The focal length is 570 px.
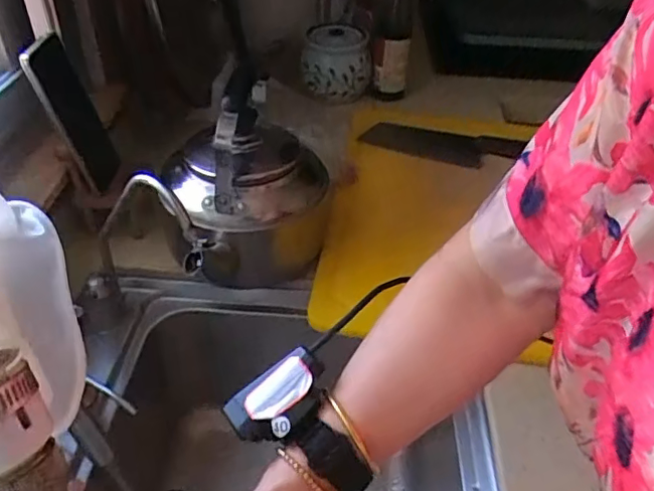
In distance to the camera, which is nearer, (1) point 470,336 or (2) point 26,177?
(1) point 470,336

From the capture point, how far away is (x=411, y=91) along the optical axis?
977 millimetres

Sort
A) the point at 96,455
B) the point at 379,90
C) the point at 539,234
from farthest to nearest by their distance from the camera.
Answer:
the point at 379,90 → the point at 96,455 → the point at 539,234

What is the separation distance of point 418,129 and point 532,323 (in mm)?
608

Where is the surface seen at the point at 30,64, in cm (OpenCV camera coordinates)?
(-29.1, -17.8, 55.8)

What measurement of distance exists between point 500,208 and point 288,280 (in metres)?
0.34

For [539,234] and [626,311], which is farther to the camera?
[539,234]

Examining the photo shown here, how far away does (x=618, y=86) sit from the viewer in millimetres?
260

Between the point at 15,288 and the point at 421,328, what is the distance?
0.23 m

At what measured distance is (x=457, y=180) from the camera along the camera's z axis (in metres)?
0.79

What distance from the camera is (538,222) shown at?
0.31m

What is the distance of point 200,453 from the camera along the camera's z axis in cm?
72.1

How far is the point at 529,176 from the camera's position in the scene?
0.32m

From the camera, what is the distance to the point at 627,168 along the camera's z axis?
0.825ft

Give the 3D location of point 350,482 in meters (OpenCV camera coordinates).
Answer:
(0.015, 0.152, 0.364)

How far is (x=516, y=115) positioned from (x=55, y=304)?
0.92 metres

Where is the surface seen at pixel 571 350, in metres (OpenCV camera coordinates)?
(0.125, 0.054, 0.290)

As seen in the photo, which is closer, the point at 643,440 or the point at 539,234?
the point at 643,440

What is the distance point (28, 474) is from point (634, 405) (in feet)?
0.77

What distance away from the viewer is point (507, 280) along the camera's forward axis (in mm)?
338

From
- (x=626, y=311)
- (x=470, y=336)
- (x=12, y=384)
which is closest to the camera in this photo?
(x=12, y=384)

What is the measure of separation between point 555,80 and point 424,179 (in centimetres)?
42.1

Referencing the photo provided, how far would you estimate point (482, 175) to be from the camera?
0.79 meters
